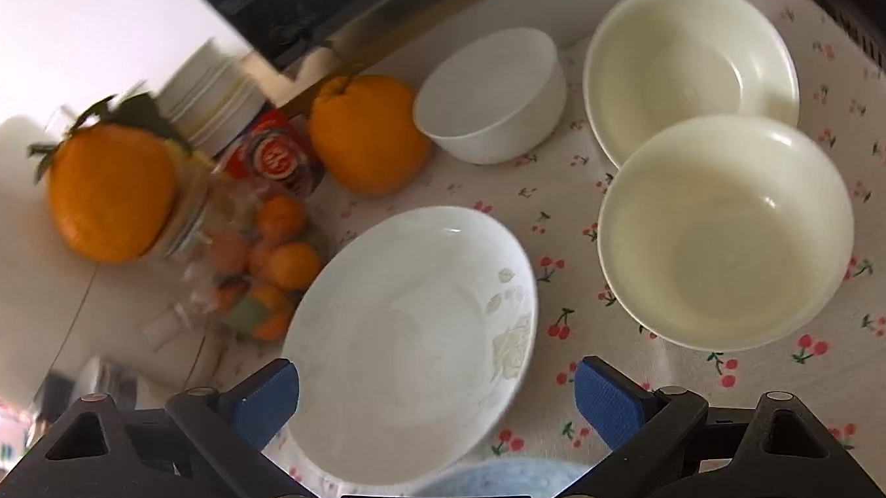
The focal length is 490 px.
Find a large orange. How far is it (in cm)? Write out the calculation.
Location: (368, 142)
Opposite edges: (351, 77), (387, 194)
Apparent size = sqrt((387 - 351)^2 + (194 - 77)^2) = 122 px
Actual size ≈ 9.3 cm
Distance = focal length * actual size / apparent size = 490 * 9.3 / 122 = 37.4 cm
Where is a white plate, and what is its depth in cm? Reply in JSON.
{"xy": [408, 343], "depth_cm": 29.8}
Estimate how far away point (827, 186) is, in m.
0.16
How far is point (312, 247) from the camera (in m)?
0.37
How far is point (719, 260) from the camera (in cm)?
21.3
